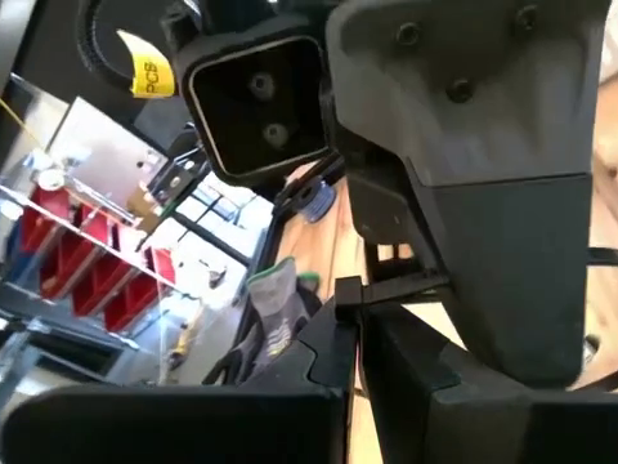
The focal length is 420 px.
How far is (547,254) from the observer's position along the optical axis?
0.236 ft

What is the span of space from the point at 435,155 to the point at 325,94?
0.196 feet

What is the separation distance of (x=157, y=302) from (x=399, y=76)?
367.9 cm

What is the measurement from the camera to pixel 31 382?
10.720ft

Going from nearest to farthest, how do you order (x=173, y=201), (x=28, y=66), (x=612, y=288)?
1. (x=612, y=288)
2. (x=173, y=201)
3. (x=28, y=66)

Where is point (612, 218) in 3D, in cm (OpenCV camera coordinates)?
(19.8, -0.9, 26.4)

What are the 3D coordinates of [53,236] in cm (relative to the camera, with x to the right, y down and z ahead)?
(-202.2, 3.6, 333.9)

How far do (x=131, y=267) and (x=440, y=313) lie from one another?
11.240ft

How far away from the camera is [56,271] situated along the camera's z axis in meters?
3.504

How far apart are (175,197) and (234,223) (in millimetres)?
1412

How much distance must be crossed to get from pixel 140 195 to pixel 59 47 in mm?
1616

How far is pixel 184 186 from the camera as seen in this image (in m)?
2.288

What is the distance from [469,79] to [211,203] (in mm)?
3746

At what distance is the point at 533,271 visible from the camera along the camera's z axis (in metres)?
0.071

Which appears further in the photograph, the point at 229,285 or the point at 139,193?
the point at 229,285

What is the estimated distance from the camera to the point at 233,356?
508 millimetres

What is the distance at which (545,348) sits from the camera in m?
0.068

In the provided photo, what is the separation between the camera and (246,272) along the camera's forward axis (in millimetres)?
3044

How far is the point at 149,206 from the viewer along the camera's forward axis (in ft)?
7.823

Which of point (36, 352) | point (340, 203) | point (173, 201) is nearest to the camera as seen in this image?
point (340, 203)

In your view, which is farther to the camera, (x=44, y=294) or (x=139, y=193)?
(x=44, y=294)

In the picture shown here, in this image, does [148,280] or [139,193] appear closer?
[139,193]

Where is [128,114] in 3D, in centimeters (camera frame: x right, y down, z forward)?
(-146.1, -95.4, 341.0)
